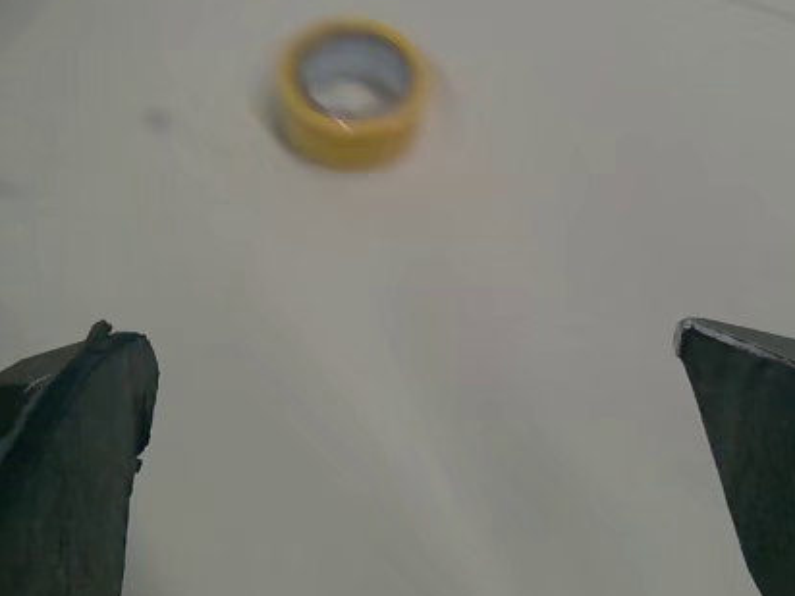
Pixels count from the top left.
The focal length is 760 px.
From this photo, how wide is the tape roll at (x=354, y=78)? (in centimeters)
Around 4.4 cm, I'd say.
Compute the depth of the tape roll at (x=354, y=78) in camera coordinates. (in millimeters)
Close to 246 mm.
